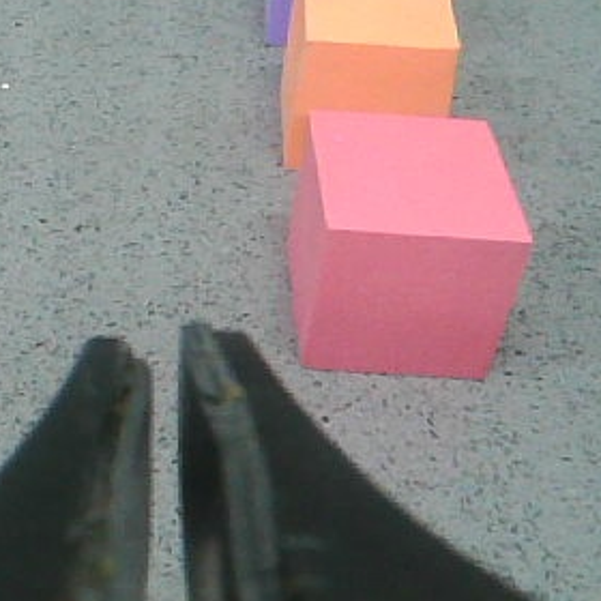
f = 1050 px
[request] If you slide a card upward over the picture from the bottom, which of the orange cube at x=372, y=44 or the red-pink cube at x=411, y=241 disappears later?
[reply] The orange cube
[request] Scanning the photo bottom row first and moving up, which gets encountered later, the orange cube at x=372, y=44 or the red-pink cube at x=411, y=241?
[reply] The orange cube
